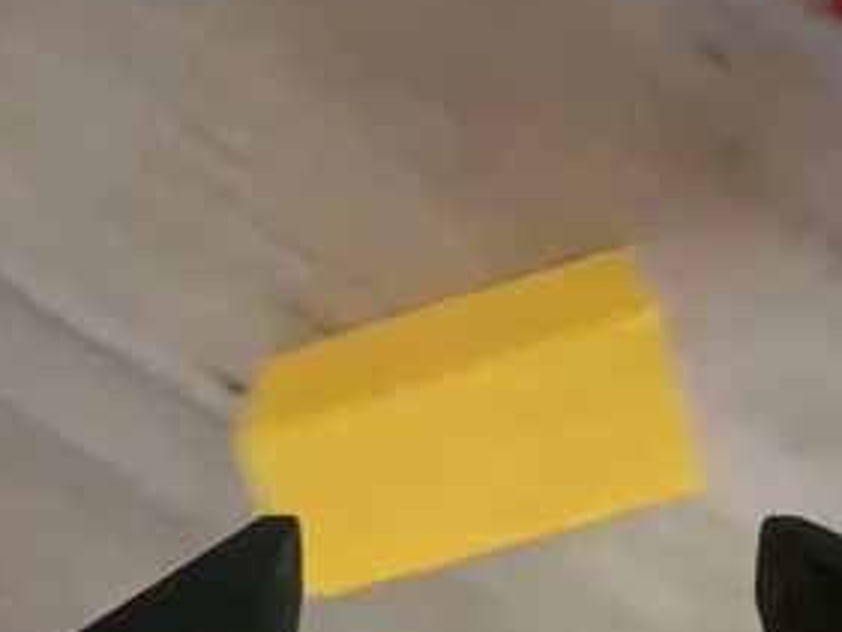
Give the true size of the yellow block at pixel 471,426 along its longest axis.
[a] 2.5 in
[b] 4.8 in
[a]

Teleop here, how wide is the yellow block at pixel 471,426 so I can set the jaws?
[a] 2.5 in
[b] 1.5 in
[b]

How far is the yellow block at pixel 471,426 from me, looking through this camera?
[a] 29.2 in
[b] 16.8 in
[c] 5.6 in
[d] 9.7 in
[c]

